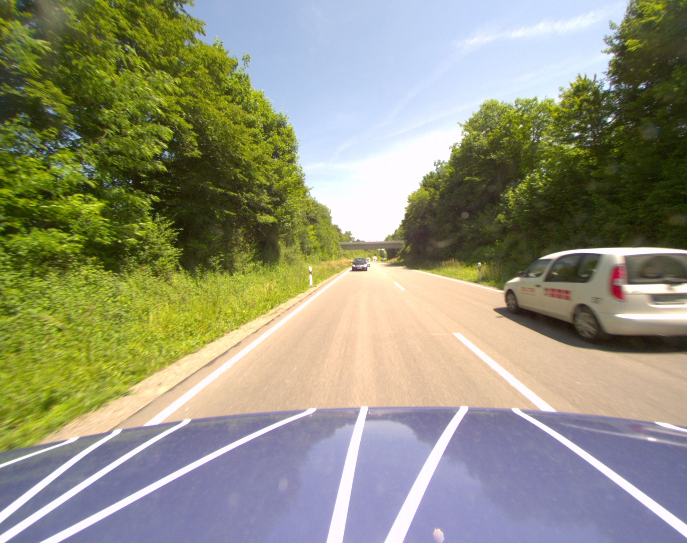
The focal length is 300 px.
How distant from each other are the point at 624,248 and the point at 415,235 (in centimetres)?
4590

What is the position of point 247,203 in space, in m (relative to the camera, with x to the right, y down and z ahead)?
(-5.90, -4.31, 18.83)

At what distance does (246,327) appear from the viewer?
787cm

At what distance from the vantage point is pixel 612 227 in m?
11.5

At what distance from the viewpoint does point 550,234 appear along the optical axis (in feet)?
50.7

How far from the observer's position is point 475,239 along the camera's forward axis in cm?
2978

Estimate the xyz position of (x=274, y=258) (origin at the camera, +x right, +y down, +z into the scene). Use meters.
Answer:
(-5.05, -0.95, 22.29)

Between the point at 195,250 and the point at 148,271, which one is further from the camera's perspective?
the point at 195,250

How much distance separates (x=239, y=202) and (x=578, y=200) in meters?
19.4

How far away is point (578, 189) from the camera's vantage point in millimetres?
14728

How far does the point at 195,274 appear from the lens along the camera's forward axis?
1352 cm

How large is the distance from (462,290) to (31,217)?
14.3m

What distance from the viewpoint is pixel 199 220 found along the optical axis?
47.2ft

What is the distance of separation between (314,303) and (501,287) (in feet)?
29.4

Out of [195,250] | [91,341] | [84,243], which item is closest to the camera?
[91,341]

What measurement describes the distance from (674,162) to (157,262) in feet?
62.8

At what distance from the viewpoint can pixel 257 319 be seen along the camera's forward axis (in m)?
8.79

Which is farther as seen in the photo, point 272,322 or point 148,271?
point 148,271

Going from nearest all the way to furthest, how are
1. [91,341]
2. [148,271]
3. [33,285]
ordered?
[91,341] < [33,285] < [148,271]

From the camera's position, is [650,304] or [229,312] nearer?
[650,304]

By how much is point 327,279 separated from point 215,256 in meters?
9.56

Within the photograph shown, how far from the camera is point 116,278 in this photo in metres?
9.93

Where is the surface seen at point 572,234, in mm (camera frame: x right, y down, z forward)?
(11824, -1873, 14289)
